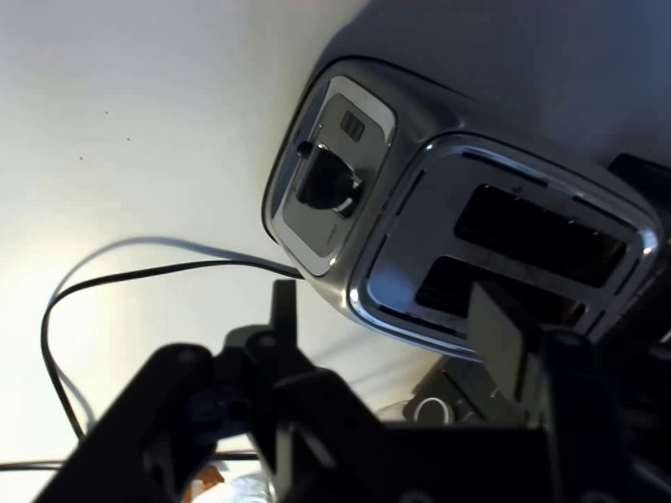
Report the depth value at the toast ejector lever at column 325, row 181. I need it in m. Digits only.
0.322
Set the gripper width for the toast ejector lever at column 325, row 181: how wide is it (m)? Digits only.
0.037
